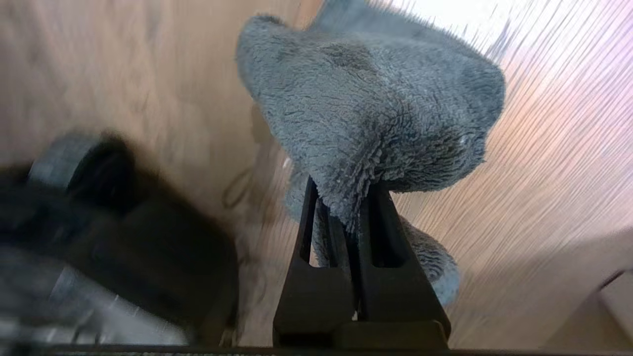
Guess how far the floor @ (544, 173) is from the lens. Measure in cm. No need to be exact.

42 cm

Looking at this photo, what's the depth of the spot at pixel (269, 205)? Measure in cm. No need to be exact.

53 cm

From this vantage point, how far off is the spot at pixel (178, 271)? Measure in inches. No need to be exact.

16 in

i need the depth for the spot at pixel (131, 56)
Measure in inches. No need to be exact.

17 in

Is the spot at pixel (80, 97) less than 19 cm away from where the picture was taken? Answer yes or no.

No

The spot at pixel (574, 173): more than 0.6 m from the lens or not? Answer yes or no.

No

